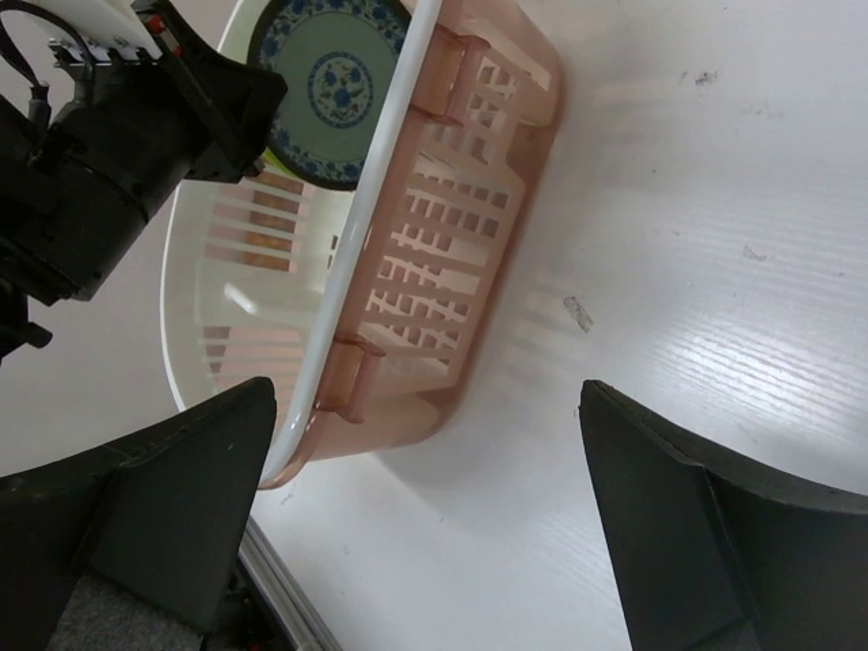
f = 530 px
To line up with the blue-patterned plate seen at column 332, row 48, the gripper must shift left.
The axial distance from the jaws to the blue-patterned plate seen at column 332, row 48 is 316 millimeters.
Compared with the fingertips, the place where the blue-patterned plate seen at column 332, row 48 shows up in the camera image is higher.
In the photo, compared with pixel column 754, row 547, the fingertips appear higher.
